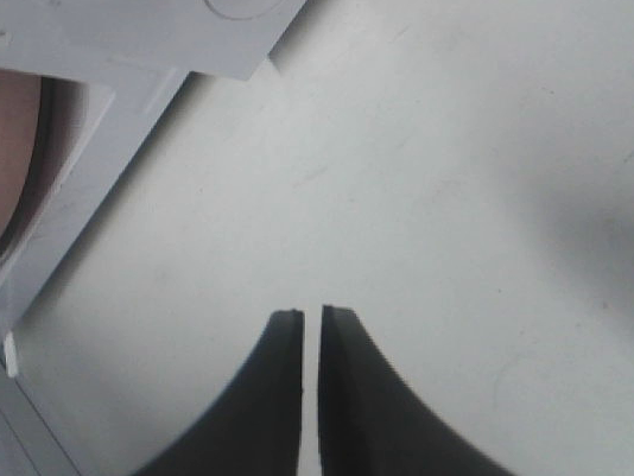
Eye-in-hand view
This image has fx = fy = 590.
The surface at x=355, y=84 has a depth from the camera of 9.4in.
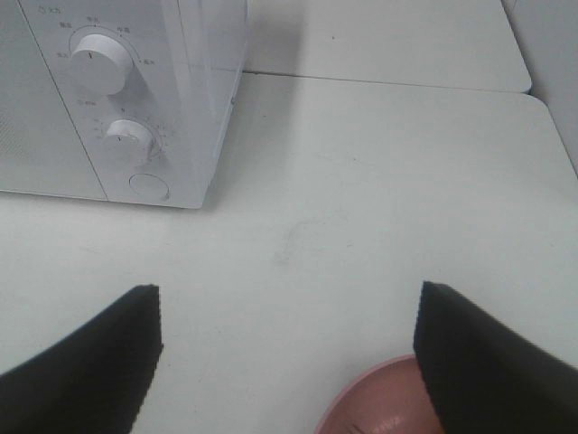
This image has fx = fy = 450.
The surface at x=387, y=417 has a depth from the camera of 13.5in.
